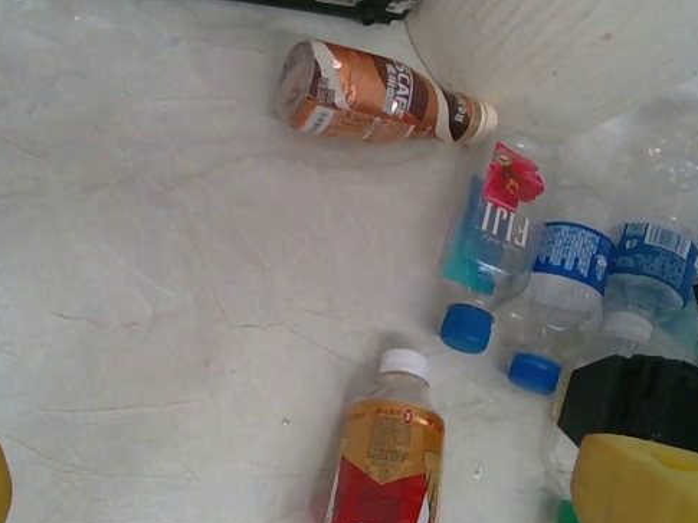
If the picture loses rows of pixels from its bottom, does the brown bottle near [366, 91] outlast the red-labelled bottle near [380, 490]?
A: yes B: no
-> A
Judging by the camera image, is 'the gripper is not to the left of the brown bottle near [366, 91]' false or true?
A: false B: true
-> A
